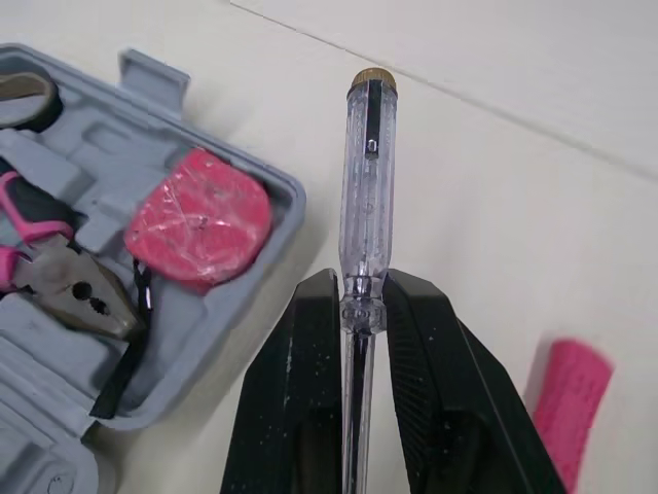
How far from the camera would you say the point at 299,139 is? In cm, please.
=> 20.6
Distance from the point at 117,259 to the point at 398,316? In cm, please.
=> 13.7
how far the point at 217,135 from the point at 49,197
In cm, please.
=> 8.2
Is the point at 49,197 more than 40 cm from where the picture was taken? Write 1 for yes and 0 for no.
=> 0
The point at 117,259 is how far from the camera? In cm, please.
=> 17.2
